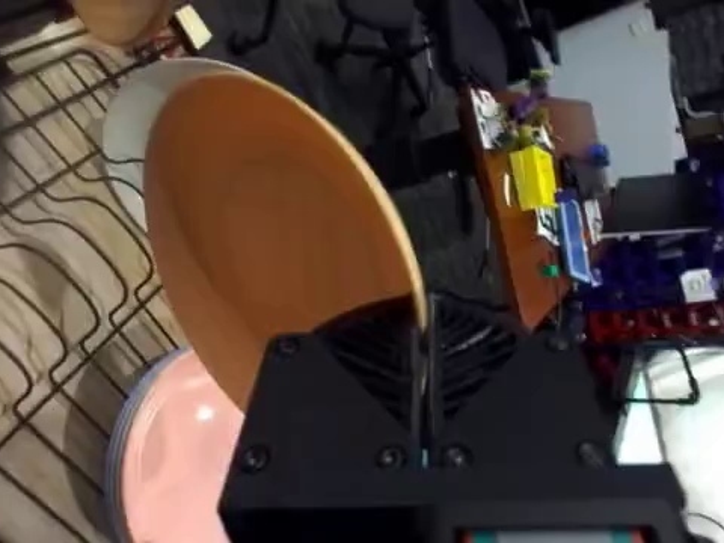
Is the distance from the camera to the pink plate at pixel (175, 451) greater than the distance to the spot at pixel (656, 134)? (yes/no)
No
